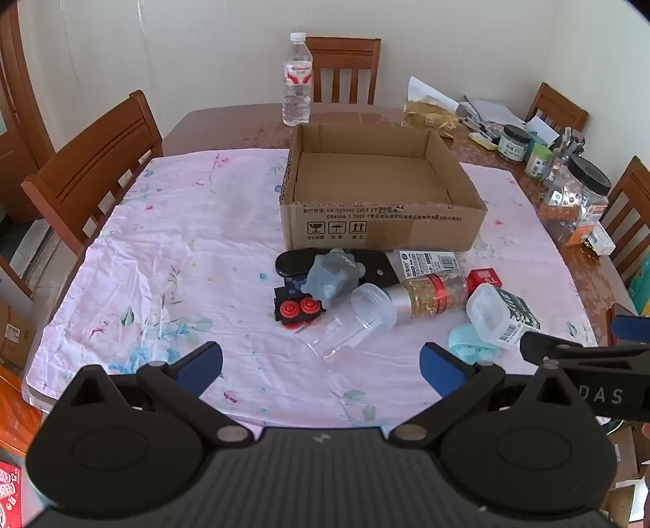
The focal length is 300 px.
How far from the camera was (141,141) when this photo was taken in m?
0.587

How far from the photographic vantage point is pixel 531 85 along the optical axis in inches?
44.22

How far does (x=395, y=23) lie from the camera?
3.252 ft

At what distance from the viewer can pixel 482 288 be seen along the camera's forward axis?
11.26 inches

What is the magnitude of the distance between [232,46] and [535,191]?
1347mm

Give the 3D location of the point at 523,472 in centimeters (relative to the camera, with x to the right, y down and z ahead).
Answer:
(3.9, 3.9, 3.9)

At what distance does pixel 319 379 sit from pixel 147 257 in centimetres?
28.3

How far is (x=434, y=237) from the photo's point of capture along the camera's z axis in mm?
365

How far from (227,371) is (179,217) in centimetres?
26.0

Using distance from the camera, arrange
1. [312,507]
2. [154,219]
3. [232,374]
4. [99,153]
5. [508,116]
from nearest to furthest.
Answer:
[312,507] → [232,374] → [154,219] → [99,153] → [508,116]

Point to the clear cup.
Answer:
(354, 321)

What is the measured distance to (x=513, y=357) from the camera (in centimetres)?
28.9

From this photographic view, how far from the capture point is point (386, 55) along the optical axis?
44.15 inches

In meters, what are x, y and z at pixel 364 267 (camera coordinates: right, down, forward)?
(0.046, -0.006, 0.327)

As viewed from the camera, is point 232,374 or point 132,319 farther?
point 132,319

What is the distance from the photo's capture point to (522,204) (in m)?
0.482

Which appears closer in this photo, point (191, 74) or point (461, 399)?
point (461, 399)

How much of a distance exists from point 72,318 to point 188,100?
54.30 inches
